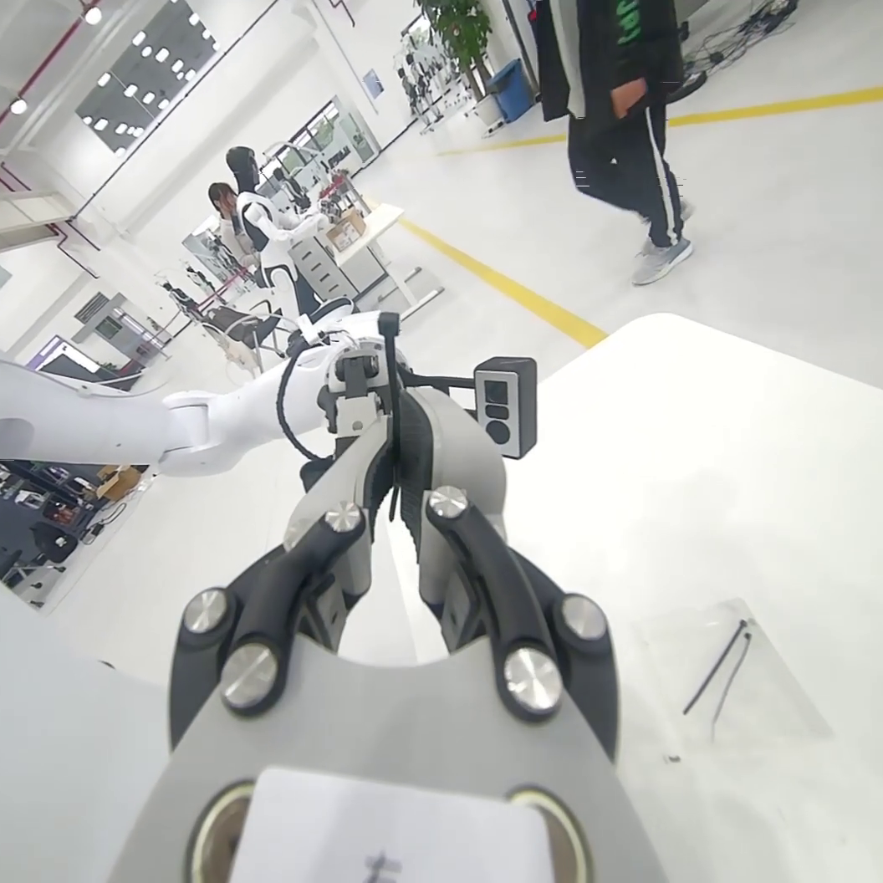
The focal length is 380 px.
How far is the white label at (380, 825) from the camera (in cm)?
4.6
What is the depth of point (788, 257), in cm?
131.9
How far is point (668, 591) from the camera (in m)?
0.38
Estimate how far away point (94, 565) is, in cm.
328.5
